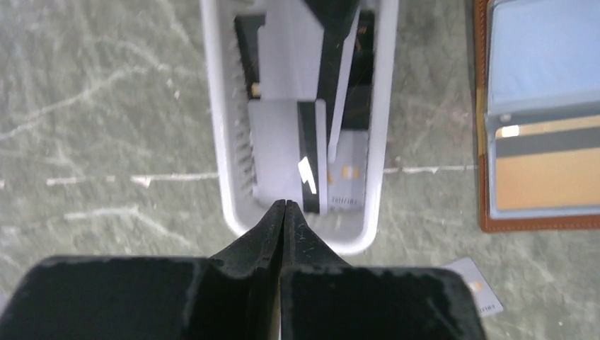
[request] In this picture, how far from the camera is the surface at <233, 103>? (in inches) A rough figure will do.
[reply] 8 inches
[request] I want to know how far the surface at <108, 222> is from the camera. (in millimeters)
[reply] 312 millimeters
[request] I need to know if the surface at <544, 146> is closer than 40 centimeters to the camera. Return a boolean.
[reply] true
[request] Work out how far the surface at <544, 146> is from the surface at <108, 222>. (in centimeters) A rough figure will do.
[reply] 37 centimeters
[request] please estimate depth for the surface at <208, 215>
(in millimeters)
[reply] 275 millimeters
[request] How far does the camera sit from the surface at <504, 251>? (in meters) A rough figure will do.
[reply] 0.22 meters
